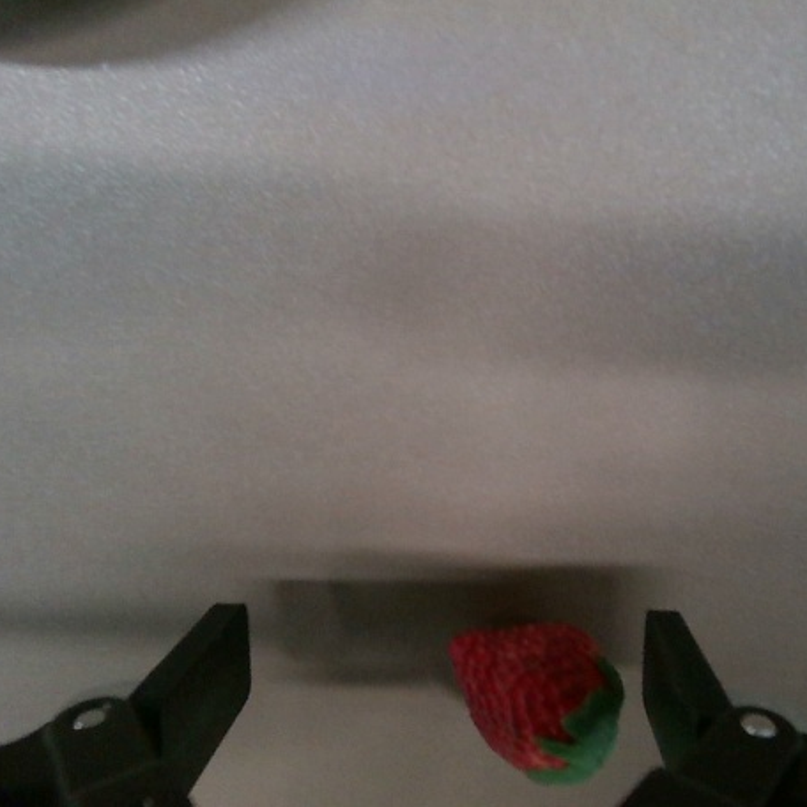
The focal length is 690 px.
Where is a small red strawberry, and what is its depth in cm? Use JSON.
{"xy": [542, 691], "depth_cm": 13.4}
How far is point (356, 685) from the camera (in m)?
0.161
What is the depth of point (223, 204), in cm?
13.1
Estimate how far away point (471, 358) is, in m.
0.141
